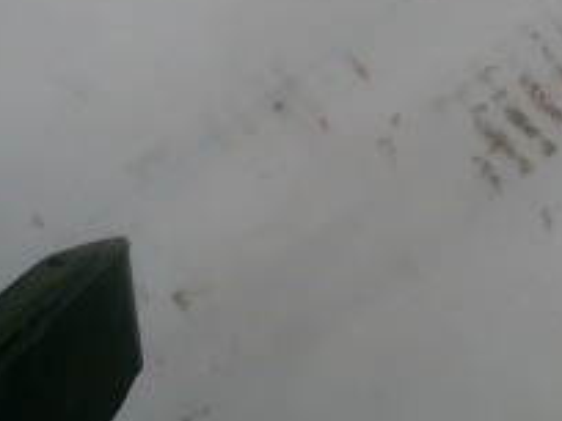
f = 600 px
What is the true 3D distance from pixel 282,111 to pixel 477,160 in inches?

Approximately 2.8 inches.

Less than 12 inches from the camera: is that where pixel 342,103 is? (yes/no)

Yes

How far is pixel 241,276 from me, looking through this camera in inches?

Looks like 8.4 inches.

Distance of pixel 533,306 from the lens in inches?

8.0 inches or so.

Say the depth of pixel 282,111. (Unit: inches)

Its depth is about 8.5 inches.

Looking at this photo, what's the depth of pixel 20,249 in inches?

About 8.7 inches from the camera.

Estimate the camera's range to pixel 477,160. (Unit: inches)

Pixel 477,160 sits about 8.2 inches away.

Depth to pixel 307,210, please. (Unit: inches)

The camera is 8.4 inches from pixel 307,210.

